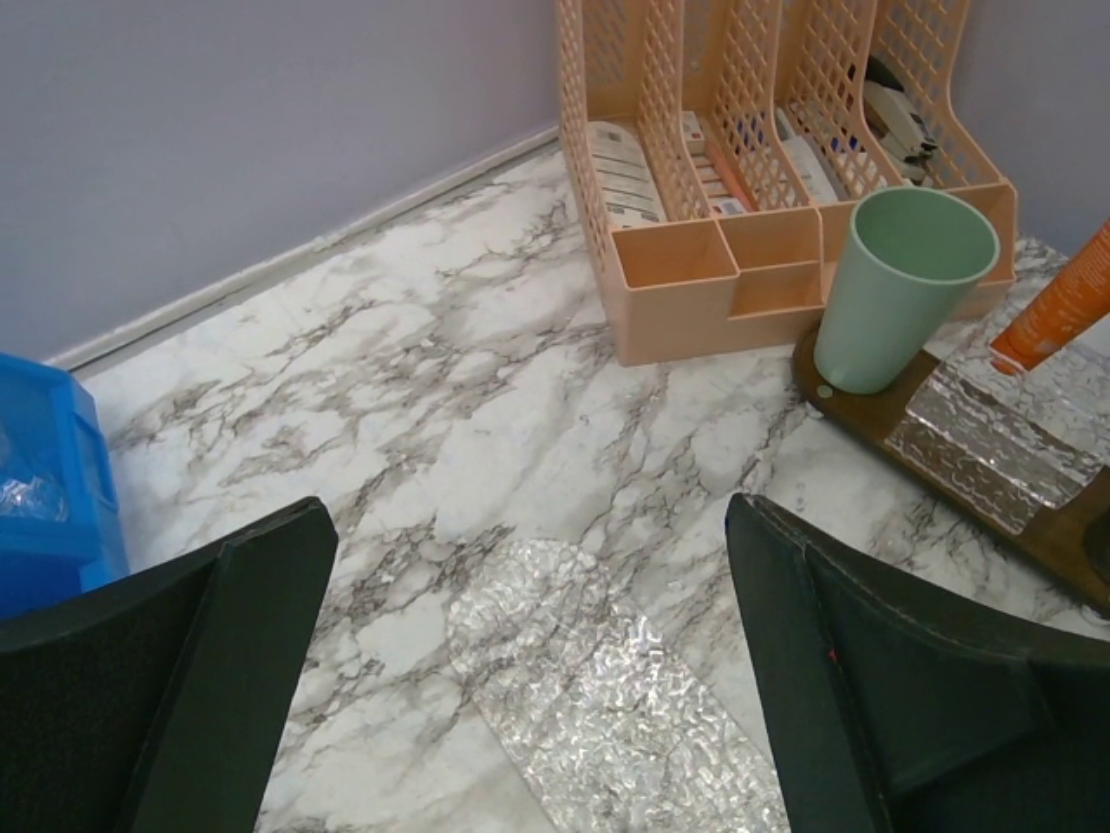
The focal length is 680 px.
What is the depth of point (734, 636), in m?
0.430
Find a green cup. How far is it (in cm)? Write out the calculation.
Pixel: (920, 247)
Endpoints: (846, 245), (938, 327)
Size in the image = √((938 - 846)² + (327 - 245)²) = 123 px
Real size ≈ 7.9 cm
Depth = focal length · real size / size in the image = 680 · 7.9 / 123 = 43.7 cm
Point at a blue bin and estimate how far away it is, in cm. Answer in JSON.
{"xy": [52, 559], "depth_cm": 38.8}
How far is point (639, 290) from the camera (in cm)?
47.8
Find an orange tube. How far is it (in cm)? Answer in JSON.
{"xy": [1072, 302], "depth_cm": 37.5}
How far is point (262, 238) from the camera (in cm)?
61.8
